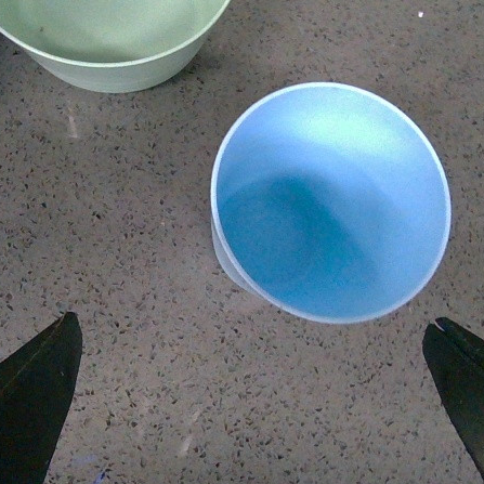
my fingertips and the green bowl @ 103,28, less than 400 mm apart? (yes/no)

yes

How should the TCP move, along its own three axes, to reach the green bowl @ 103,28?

left: 64 mm; up: 53 mm; forward: 170 mm

